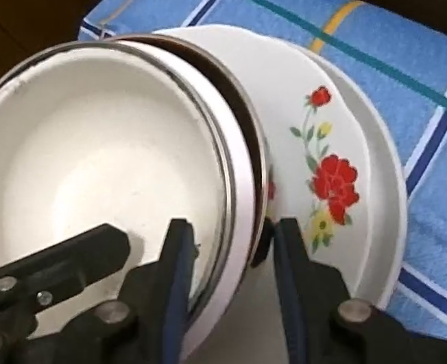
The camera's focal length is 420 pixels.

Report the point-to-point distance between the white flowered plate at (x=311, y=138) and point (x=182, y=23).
Around 14.0 centimeters.
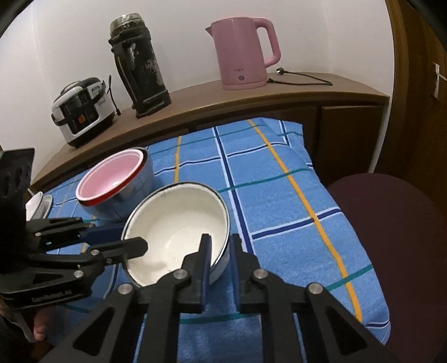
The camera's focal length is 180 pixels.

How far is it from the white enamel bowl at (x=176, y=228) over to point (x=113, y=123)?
Around 56.4 centimeters.
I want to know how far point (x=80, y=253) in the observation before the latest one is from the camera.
Around 13.6 centimeters.
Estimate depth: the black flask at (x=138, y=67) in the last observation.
Around 38.2 centimeters.
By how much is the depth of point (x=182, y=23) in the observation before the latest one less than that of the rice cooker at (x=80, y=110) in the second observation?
13.5 centimeters.
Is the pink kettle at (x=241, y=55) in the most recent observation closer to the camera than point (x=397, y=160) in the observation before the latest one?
No.
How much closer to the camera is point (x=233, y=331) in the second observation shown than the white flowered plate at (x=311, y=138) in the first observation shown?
6.2 centimeters.
